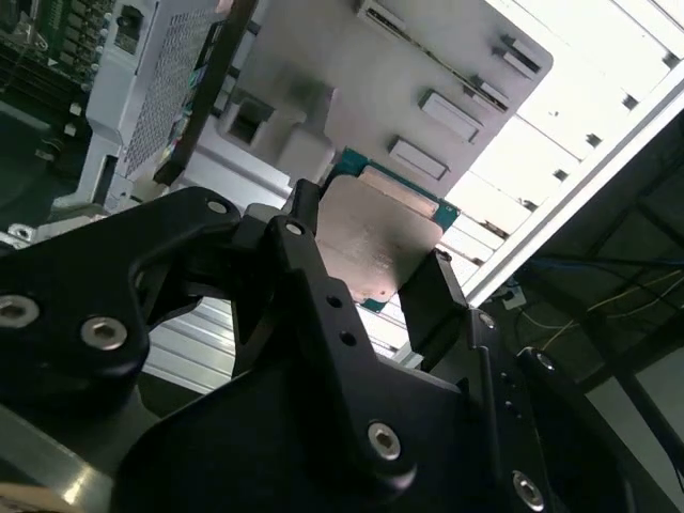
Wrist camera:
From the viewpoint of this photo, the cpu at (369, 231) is 14.2 cm away.
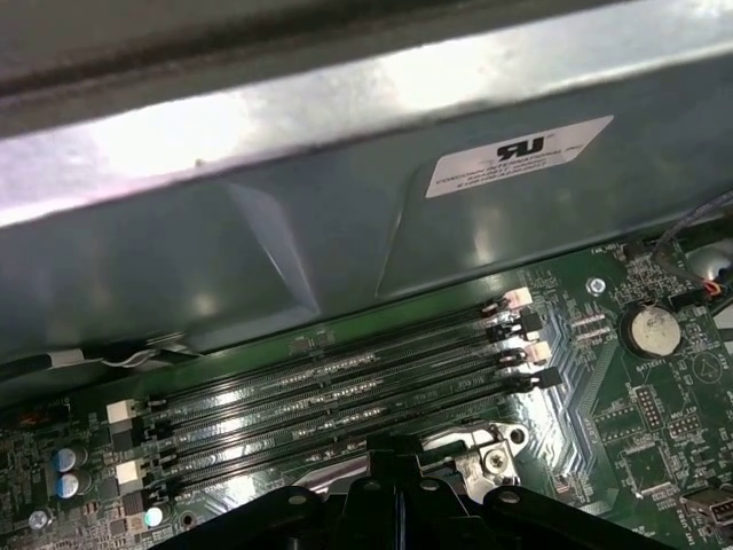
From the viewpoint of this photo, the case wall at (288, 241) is 9.0 cm away.
